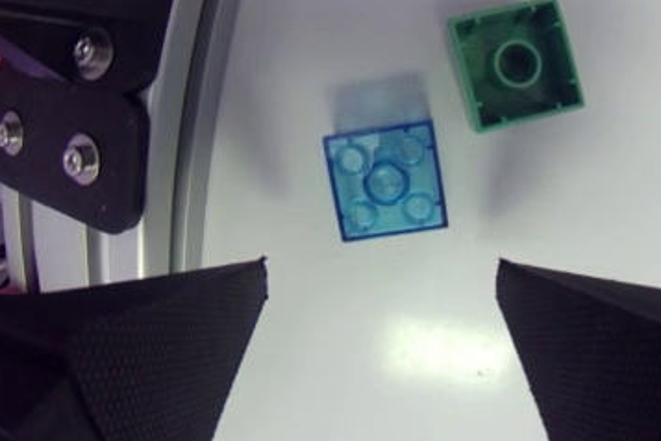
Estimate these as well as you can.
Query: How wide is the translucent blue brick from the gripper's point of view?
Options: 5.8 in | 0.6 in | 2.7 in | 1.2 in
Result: 1.2 in
